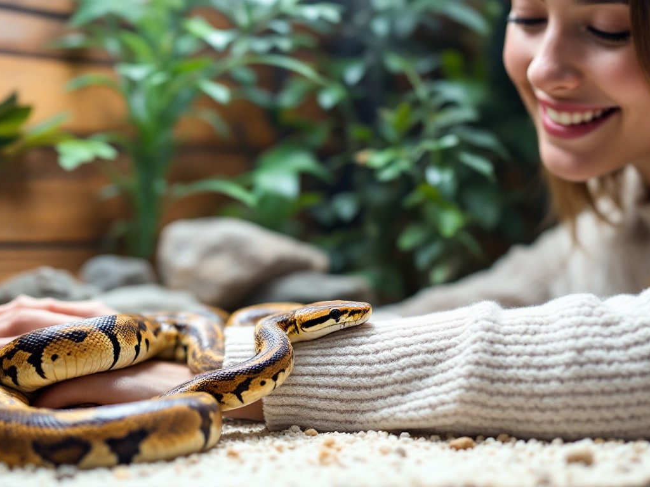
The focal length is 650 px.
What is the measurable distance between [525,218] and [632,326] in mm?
2529

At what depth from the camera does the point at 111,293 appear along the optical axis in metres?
2.60

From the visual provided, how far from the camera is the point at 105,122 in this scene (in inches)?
121

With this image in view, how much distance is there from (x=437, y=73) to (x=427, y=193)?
120 centimetres

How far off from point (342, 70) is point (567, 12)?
1.85m

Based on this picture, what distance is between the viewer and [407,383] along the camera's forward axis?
142 centimetres

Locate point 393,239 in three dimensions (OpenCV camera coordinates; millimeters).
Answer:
(383, -23, 3605)

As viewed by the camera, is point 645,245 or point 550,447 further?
point 645,245

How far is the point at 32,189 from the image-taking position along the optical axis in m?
2.82

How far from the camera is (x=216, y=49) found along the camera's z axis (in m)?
3.42

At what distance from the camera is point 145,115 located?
2.97 metres

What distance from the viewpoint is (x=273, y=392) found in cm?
150

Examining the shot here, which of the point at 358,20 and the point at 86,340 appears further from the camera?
the point at 358,20

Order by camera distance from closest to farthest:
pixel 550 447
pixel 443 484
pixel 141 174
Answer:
pixel 443 484, pixel 550 447, pixel 141 174

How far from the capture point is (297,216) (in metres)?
3.81

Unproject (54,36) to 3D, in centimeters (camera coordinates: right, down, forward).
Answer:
(-118, -91, 291)

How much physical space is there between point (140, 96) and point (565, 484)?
2.58m

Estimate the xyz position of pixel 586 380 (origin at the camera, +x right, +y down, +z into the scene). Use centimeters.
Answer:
(54, 28, 130)

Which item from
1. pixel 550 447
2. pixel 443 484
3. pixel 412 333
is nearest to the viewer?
pixel 443 484

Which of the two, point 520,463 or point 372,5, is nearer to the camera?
point 520,463

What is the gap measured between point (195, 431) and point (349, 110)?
2524mm

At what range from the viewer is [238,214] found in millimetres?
3388

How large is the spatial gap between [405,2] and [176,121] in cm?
131
